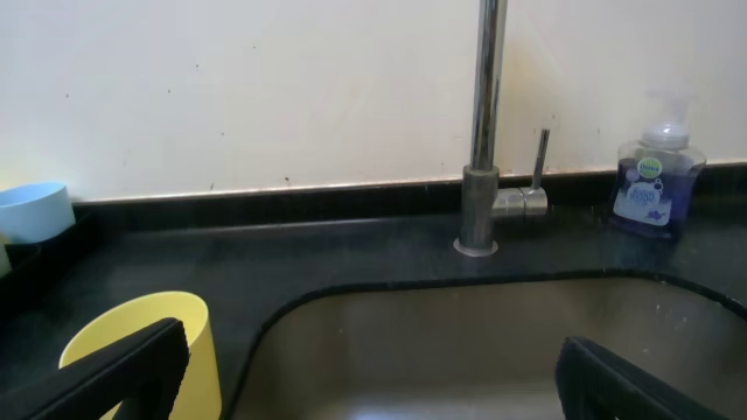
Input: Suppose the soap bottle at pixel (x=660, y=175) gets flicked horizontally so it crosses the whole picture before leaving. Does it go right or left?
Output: left
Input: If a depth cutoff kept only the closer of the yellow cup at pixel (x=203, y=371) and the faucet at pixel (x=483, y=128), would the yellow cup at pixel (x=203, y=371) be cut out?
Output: no
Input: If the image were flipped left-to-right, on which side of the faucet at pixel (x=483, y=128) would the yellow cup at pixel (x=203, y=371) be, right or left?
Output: right
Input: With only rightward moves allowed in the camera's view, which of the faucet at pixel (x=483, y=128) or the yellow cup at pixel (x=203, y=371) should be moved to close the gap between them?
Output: the yellow cup
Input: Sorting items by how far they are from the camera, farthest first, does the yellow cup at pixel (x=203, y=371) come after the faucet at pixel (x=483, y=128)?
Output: yes
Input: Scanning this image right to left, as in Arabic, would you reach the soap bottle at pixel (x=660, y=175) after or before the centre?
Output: before
